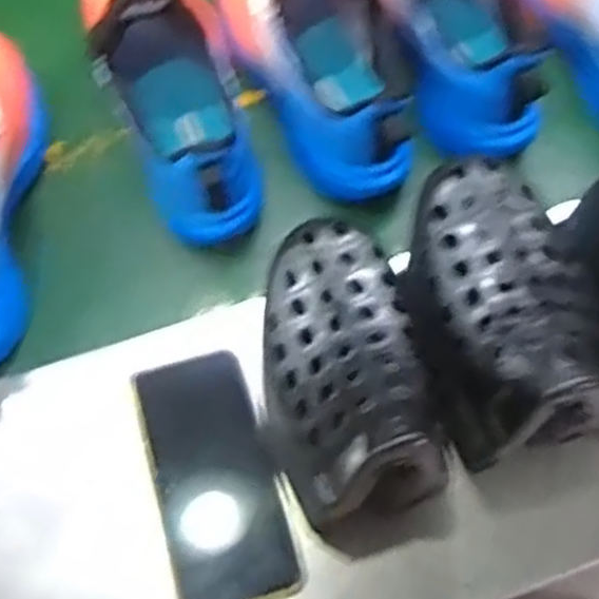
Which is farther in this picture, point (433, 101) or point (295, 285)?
point (433, 101)

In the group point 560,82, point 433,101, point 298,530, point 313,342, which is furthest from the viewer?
point 560,82

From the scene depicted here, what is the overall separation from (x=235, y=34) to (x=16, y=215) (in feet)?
0.701

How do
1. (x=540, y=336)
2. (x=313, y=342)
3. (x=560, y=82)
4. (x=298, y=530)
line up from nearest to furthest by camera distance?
(x=540, y=336), (x=313, y=342), (x=298, y=530), (x=560, y=82)

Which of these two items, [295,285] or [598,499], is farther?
[598,499]

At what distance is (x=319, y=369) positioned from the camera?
15.32 inches

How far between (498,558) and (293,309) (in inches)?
8.84

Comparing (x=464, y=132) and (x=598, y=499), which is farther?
(x=464, y=132)

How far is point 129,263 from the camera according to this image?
24.60 inches

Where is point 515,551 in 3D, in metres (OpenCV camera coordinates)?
(0.136, 0.159, 0.497)

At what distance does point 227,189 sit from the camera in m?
0.548

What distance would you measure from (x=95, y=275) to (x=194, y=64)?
0.567 ft

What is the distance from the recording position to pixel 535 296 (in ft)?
1.217

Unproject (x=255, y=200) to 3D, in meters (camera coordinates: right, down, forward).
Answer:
(-0.031, -0.071, 0.587)

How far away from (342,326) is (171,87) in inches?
11.58

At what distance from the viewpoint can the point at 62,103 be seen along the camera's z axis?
96.1 cm

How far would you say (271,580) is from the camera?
0.487 metres

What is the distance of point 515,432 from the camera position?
0.368 m

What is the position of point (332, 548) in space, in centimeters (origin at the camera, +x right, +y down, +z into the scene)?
(2.1, 15.5, 49.7)

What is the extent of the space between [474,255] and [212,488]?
0.740ft

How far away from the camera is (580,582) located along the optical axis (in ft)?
2.461

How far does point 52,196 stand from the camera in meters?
0.611

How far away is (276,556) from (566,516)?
0.186 m
